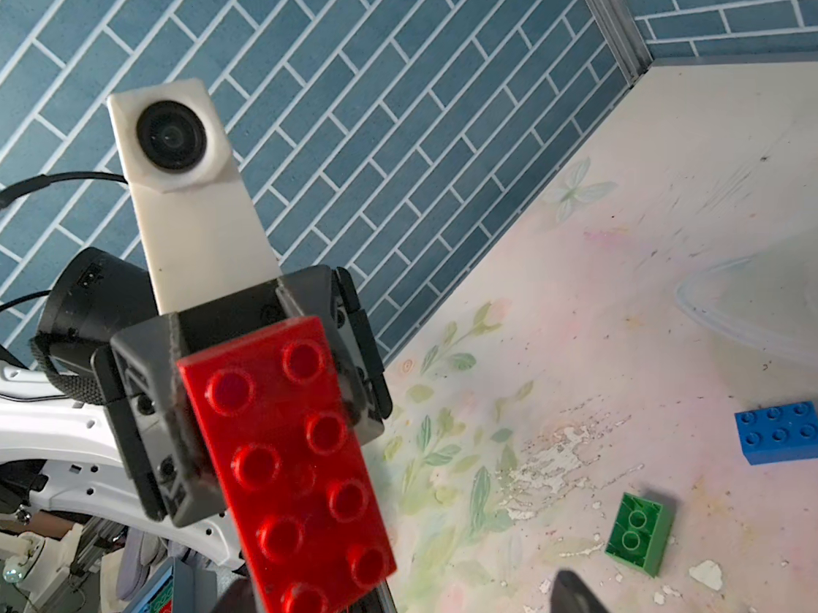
Query: Would the lens need a shorter focus distance for the green brick seen at (643,519) than for the red lego brick seen at (263,382)?
Result: No
Query: If y grows downward from the top of the photo, does the red lego brick seen at (263,382) have a bigger y than the green brick seen at (643,519)?
Result: No
Query: Someone faces the lens and wants the red lego brick seen at (263,382). Starting from the green brick seen at (643,519), which way should they reach, their left or right?
Result: Right
Query: A shout from the camera bounces off each object. Which of the red lego brick seen at (263,382) or the green brick seen at (643,519) sends its echo back quicker?
Result: The red lego brick
Query: If I poke the red lego brick seen at (263,382) on its right side, will it slide toward the centre of the photo?
Result: No
Query: In top-left-origin pixel coordinates, would checking whether the y of the green brick seen at (643,519) is below the y of the red lego brick seen at (263,382) numerically return true?
Result: No
